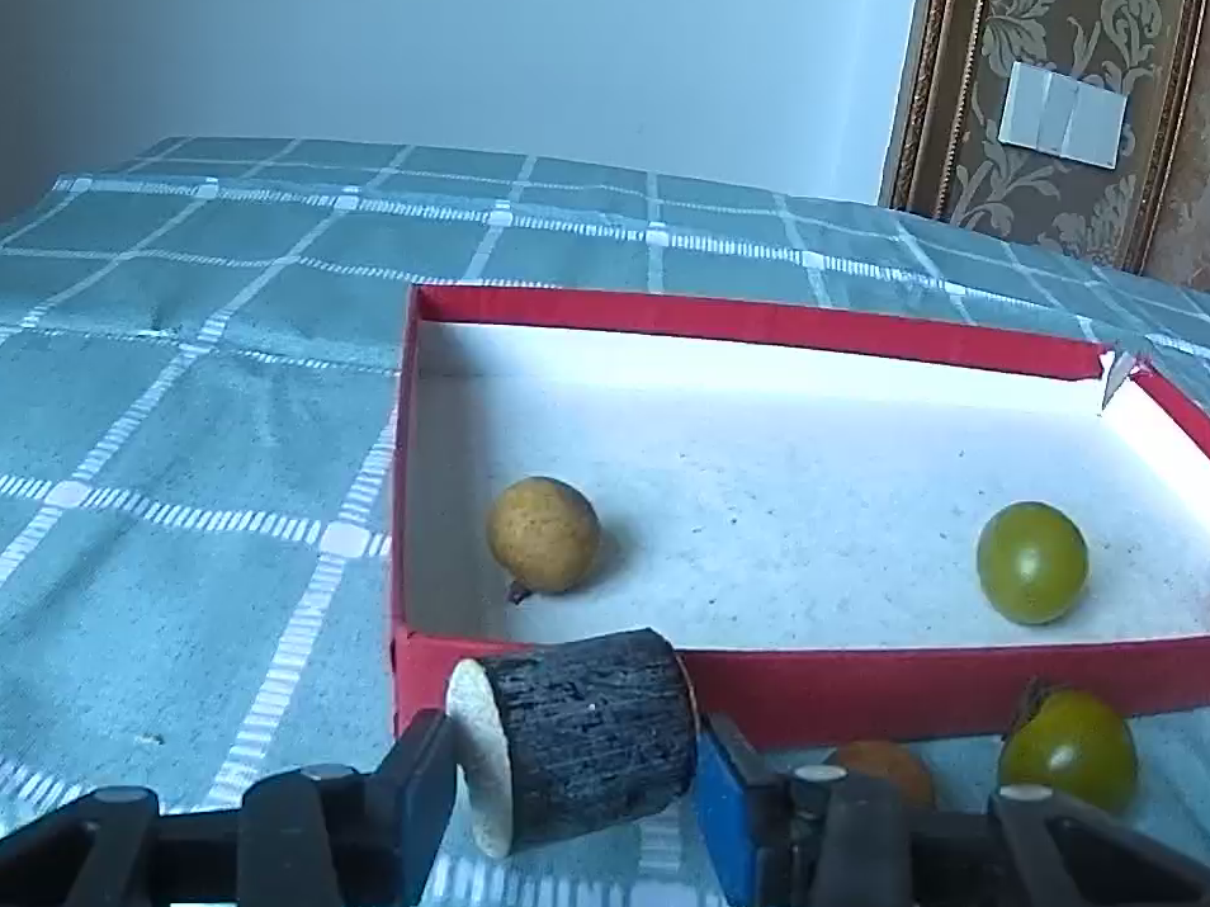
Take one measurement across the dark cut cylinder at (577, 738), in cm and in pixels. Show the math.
Real size ≈ 2.8 cm
Opposite edges: (556, 646), (598, 830)
Size in the image = √((598 − 556)² + (830 − 646)²) = 189 px
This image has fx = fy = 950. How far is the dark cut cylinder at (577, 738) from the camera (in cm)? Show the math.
Depth = focal length × real size ÷ size in the image = 950 × 2.8 ÷ 189 = 14.1 cm
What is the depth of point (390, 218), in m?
0.49
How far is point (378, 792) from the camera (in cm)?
10.1
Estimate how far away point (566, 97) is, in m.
0.81
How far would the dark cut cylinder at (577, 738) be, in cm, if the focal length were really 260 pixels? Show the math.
Depth = focal length × real size ÷ size in the image = 260 × 2.8 ÷ 189 = 3.9 cm
